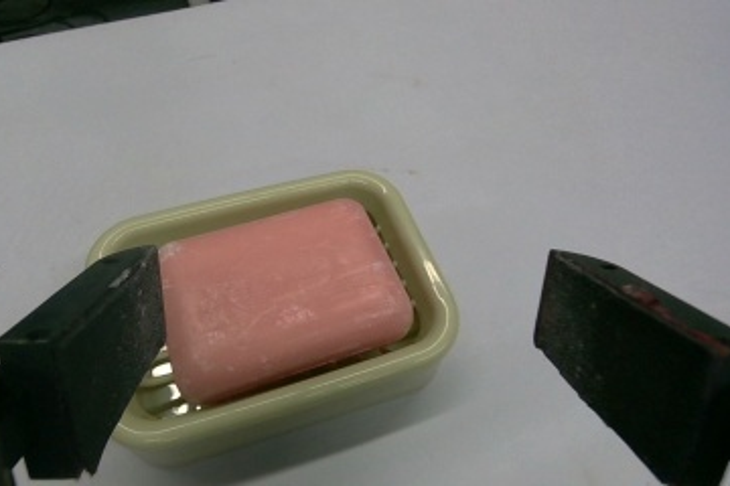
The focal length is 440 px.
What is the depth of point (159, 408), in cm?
13.7
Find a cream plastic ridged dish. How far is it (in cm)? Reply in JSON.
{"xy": [175, 432], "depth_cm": 12.9}
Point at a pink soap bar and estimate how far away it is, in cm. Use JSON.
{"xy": [286, 298], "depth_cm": 13.8}
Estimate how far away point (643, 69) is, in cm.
27.0
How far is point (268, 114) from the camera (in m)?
0.243
